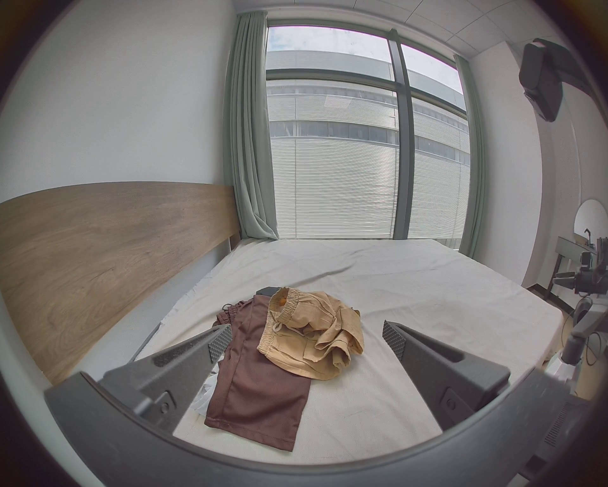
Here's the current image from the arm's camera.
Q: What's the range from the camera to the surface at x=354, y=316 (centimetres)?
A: 44.5 centimetres
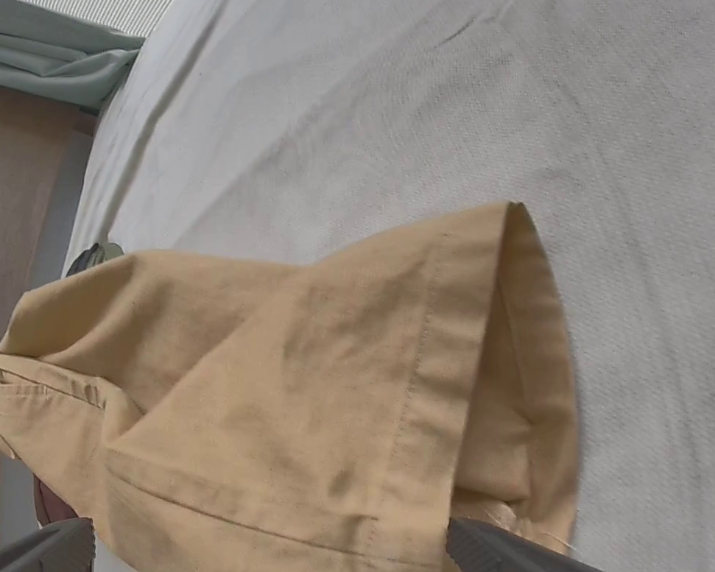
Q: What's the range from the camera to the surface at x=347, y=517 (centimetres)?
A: 9.6 centimetres
